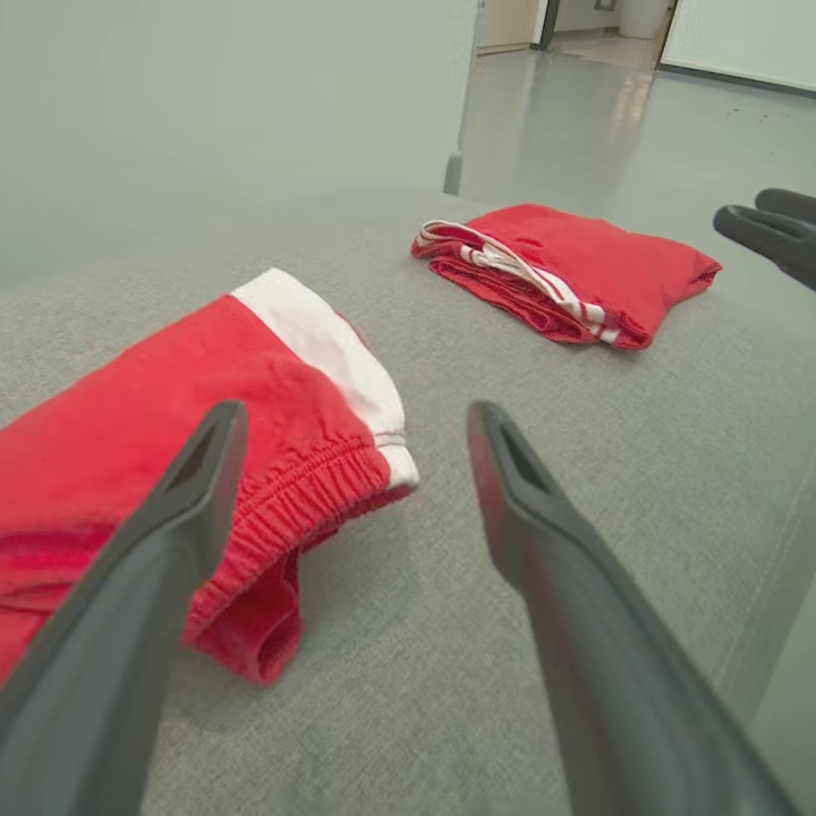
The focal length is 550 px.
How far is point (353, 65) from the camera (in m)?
0.885
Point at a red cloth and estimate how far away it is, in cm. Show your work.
Pixel: (589, 279)
Opposite edges: (418, 234), (669, 306)
Apparent size = √((669 - 418)² + (306 - 234)²) = 261 px
Physical size ≈ 18.5 cm
Distance from the camera = focal length · physical size / apparent size = 550 · 18.5 / 261 = 39.0 cm
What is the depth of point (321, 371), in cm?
19.4
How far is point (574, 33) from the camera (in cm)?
390.9
